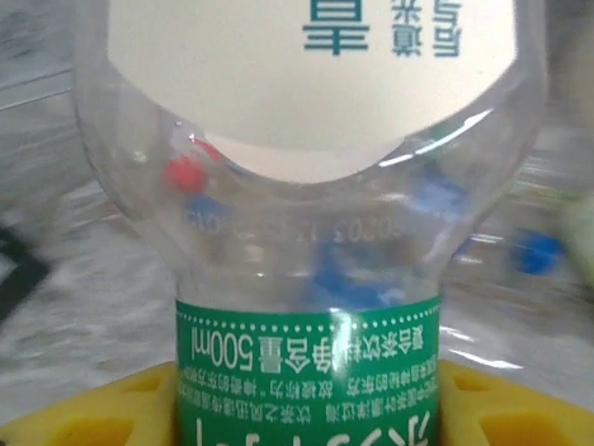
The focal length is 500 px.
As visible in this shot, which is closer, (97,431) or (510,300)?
(97,431)

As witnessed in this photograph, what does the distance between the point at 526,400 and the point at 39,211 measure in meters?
0.378

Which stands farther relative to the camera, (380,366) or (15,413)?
(15,413)

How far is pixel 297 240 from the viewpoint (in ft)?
0.222

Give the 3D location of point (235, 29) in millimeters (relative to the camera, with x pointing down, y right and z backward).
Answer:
(-26, -8, -65)

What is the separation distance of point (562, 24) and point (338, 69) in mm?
574

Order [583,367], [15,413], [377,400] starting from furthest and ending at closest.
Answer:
1. [583,367]
2. [15,413]
3. [377,400]

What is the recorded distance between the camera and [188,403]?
0.224ft

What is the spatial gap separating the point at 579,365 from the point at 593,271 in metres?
0.068

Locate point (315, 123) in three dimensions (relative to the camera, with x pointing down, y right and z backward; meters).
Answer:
(-0.013, 0.002, -0.065)

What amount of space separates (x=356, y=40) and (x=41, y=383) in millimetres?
331

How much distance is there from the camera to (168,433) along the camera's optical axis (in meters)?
0.069

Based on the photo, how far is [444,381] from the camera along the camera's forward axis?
0.257 ft

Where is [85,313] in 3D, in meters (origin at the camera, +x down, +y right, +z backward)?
(0.061, -0.144, -0.341)

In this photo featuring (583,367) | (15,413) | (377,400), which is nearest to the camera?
(377,400)

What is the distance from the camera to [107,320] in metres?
0.340

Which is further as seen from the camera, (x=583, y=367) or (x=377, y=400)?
(x=583, y=367)

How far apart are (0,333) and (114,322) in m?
0.073

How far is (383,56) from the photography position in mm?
65

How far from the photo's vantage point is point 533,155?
1.436 feet

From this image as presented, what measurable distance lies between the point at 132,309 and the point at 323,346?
309 millimetres

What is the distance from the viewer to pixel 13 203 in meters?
0.372

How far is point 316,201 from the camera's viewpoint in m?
0.068
